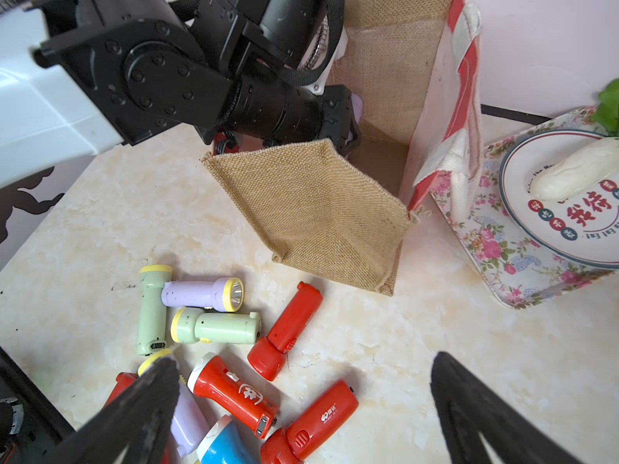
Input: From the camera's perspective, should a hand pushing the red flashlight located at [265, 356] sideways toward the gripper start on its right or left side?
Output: left
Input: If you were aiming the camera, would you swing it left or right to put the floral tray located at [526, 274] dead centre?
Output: right
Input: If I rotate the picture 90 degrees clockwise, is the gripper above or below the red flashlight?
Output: below
